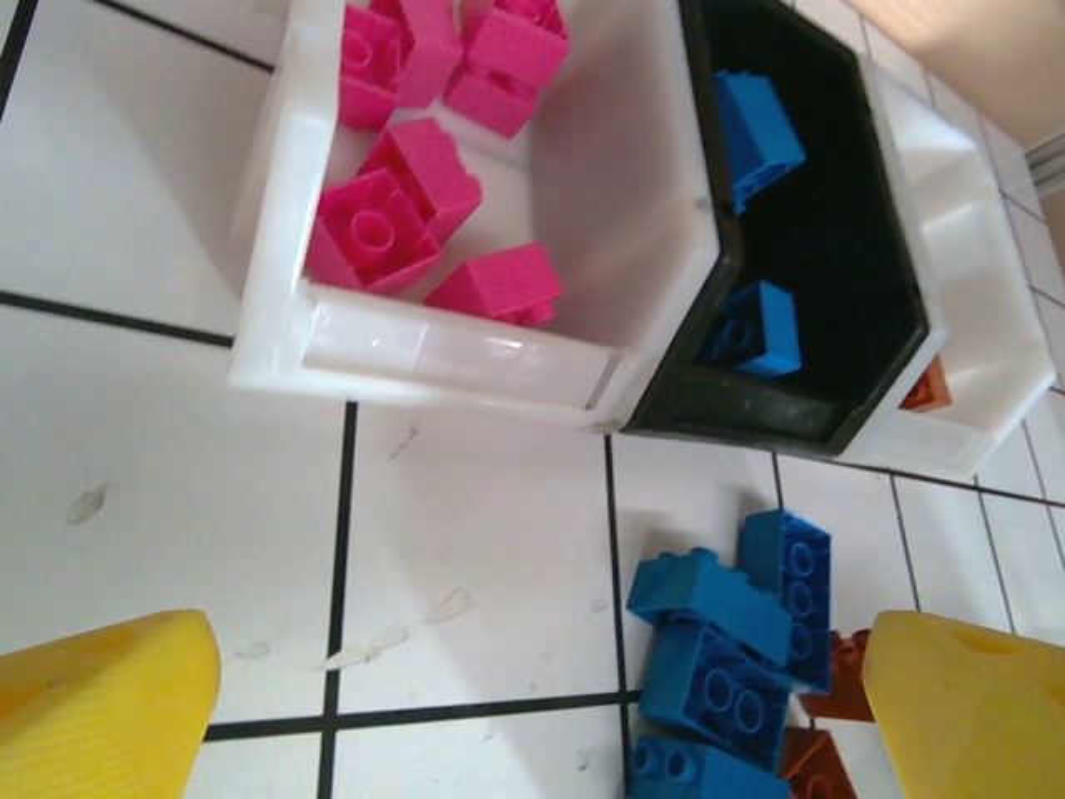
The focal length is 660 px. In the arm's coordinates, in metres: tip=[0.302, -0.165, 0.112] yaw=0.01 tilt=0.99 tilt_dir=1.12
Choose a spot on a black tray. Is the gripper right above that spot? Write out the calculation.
Black tray: at (733, 416)
Where the gripper would land: (314, 654)
Offset right in the picture ~ 0.130 m
Offset up in the picture ~ 0.083 m
Picture right, in the arm's axes = (cos(yaw), sin(yaw)) = (cos(0.01), sin(0.01)) = (1.000, 0.010)
Picture up, in the arm's axes = (-sin(yaw), cos(yaw)) = (-0.010, 1.000)
Move = offset right * picture right + offset up * picture up = 0.130 * (1.000, 0.010) + 0.083 * (-0.010, 1.000) = (0.129, 0.084) m
New position = tip + move = (0.302, -0.165) + (0.129, 0.084) = (0.431, -0.081) m
Distance to move = sqrt(0.129**2 + 0.084**2) = 0.154 m
Lined up (within 0.02 m)? 0.154 >= 0.02, so no
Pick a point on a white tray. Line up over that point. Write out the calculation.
White tray: at (433, 352)
Where the gripper would land: (314, 654)
Offset right in the picture ~ 0.010 m
Offset up in the picture ~ 0.075 m
Picture right, in the arm's axes = (cos(yaw), sin(yaw)) = (cos(0.01), sin(0.01)) = (1.000, 0.010)
Picture up, in the arm's axes = (-sin(yaw), cos(yaw)) = (-0.010, 1.000)
Move = offset right * picture right + offset up * picture up = 0.010 * (1.000, 0.010) + 0.075 * (-0.010, 1.000) = (0.009, 0.075) m
New position = tip + move = (0.302, -0.165) + (0.009, 0.075) = (0.311, -0.090) m
Distance to move = sqrt(0.009**2 + 0.075**2) = 0.076 m
Already lined up (within 0.02 m)? 0.076 >= 0.02, so no
